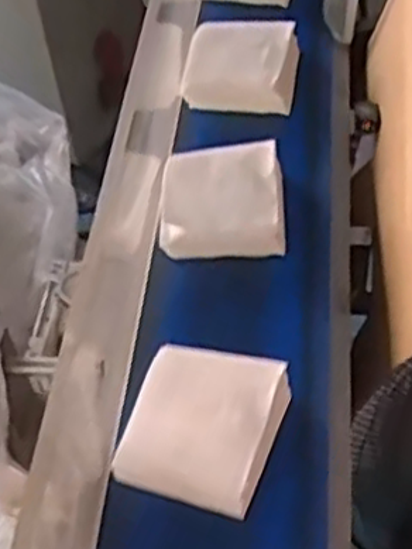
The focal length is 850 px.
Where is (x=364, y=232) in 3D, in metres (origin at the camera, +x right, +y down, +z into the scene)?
(0.136, -0.035, 0.731)

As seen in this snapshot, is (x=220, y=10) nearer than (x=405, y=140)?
No

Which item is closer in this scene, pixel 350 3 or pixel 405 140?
pixel 405 140

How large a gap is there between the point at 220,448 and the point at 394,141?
1.132ft

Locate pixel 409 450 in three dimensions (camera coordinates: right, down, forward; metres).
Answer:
(0.291, 0.251, 1.179)

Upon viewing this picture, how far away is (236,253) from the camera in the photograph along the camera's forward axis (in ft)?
2.23

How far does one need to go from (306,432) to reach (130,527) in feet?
0.44

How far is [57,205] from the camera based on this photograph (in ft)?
3.26

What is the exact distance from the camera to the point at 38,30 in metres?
1.89

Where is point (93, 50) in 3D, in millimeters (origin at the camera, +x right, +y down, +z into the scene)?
(-236, -470, 1939)

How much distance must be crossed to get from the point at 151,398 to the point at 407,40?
41.6cm

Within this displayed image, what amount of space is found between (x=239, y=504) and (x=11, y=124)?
0.71m

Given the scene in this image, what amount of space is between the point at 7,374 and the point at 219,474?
0.15 m

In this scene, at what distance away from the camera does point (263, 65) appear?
0.83 m

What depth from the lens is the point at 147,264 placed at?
2.253 ft

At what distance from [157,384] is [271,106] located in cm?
35.2

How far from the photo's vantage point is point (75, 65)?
76.81 inches

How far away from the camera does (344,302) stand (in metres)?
0.67

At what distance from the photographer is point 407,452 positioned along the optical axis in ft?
3.88

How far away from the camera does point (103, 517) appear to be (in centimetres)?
53.7
